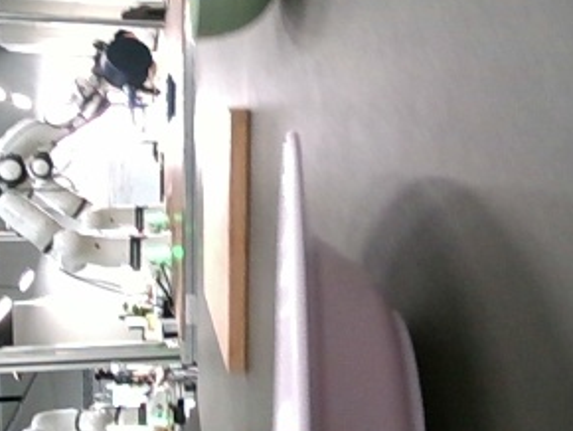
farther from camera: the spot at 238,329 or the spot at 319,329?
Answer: The spot at 238,329.
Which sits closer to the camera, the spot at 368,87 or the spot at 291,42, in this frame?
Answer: The spot at 368,87.
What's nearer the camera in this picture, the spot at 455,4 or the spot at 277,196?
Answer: The spot at 455,4.
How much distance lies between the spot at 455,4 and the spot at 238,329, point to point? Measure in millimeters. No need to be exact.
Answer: 509 mm.
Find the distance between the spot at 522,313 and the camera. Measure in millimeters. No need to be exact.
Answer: 171 mm.
